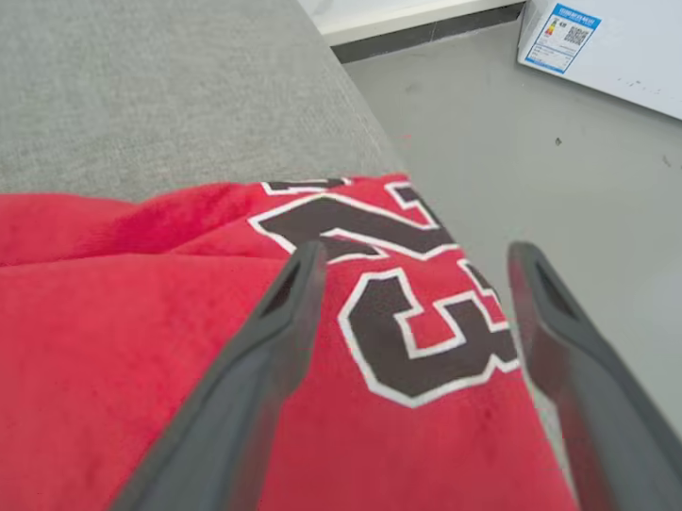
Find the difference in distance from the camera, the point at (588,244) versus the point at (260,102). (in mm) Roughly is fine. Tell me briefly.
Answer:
by 481 mm
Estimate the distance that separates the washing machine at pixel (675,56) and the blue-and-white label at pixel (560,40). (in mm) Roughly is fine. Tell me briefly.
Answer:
Around 185 mm, point to point.
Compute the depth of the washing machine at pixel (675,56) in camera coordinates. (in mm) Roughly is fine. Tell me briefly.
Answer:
Somewhere near 652 mm.
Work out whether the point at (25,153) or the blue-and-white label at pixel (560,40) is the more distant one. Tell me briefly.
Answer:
The farther one is the blue-and-white label at pixel (560,40).
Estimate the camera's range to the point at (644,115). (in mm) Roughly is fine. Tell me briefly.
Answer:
806 mm.
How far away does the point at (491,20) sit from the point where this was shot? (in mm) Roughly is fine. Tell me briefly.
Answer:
The depth is 823 mm.
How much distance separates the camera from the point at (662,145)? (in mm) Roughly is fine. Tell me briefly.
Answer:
Depth: 784 mm.
